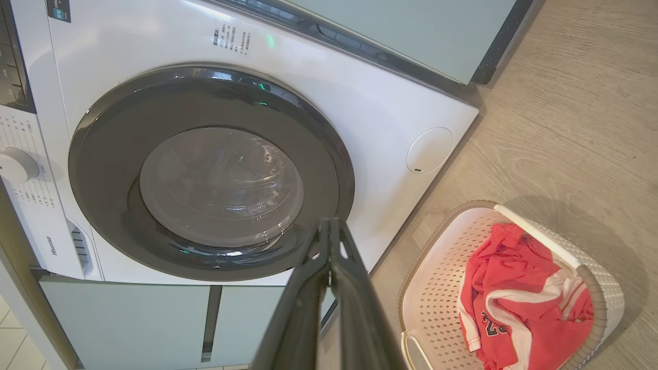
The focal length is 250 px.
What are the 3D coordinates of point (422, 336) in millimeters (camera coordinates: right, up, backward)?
(171, -275, -448)

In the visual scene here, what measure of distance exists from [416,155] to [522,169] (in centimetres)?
19.2

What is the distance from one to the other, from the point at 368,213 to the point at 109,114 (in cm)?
52.0

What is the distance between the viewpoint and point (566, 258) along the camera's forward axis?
24.7cm

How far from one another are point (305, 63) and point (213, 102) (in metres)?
0.152

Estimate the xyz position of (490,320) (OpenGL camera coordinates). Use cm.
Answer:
(25.6, -21.5, -38.8)

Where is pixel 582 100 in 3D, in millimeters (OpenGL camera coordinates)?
(403, 131, -381)

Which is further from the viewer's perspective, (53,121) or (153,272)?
(153,272)

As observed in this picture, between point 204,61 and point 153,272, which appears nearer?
point 204,61

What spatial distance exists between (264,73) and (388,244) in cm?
55.2

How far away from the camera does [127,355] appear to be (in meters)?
0.809

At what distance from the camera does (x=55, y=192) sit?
429 mm

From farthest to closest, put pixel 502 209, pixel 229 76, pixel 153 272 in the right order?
pixel 153 272 → pixel 229 76 → pixel 502 209

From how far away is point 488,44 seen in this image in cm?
45.7

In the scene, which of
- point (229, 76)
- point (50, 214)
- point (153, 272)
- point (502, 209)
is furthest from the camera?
point (153, 272)

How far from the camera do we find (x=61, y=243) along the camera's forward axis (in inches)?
19.30

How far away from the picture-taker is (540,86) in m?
0.446

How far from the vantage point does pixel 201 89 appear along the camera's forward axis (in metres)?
0.352

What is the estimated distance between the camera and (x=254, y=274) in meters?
0.611

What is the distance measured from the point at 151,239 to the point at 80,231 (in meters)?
0.137

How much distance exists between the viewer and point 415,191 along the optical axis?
24.18 inches

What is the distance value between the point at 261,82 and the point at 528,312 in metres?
0.485

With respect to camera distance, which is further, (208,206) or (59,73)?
(208,206)
